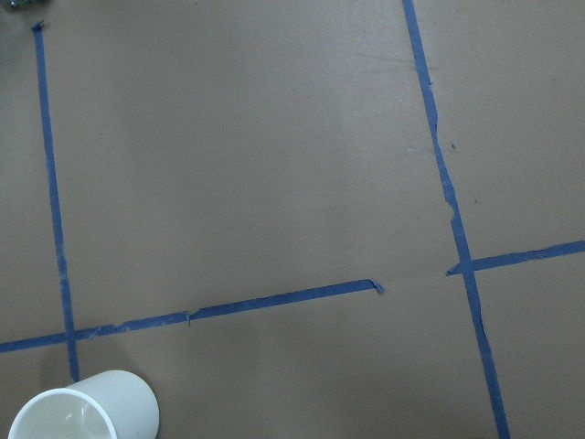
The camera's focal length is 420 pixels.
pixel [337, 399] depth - 38.7 cm
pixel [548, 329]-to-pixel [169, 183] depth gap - 6.2 cm
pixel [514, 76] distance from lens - 39.8 cm
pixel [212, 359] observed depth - 40.6 cm
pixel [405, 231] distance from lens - 39.6 cm
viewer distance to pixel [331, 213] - 40.7 cm
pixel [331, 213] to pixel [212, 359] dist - 18.1 cm
